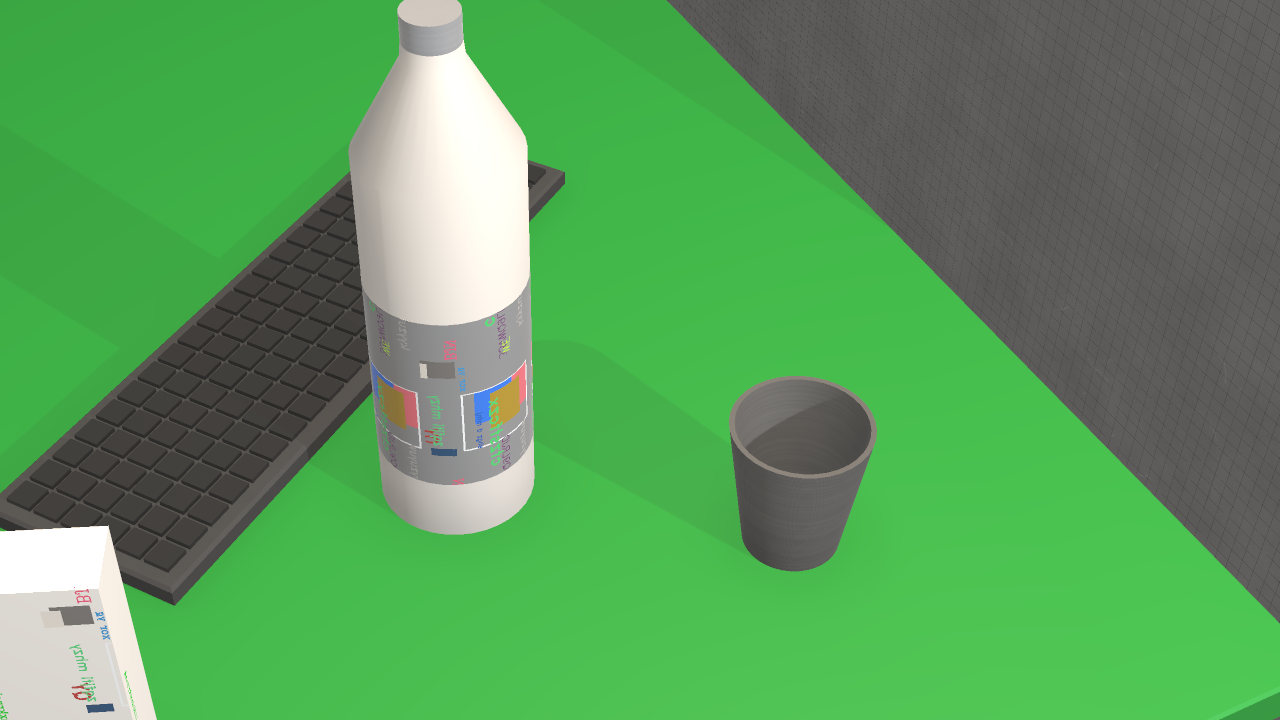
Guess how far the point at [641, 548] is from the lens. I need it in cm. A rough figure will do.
102 cm
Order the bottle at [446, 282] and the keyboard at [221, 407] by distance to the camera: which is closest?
The bottle
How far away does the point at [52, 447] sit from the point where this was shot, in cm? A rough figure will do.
105 cm
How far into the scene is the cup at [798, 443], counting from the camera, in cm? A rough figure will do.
102 cm
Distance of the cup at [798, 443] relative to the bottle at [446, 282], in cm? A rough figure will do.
24 cm
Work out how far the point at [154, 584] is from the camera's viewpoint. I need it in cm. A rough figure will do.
97 cm
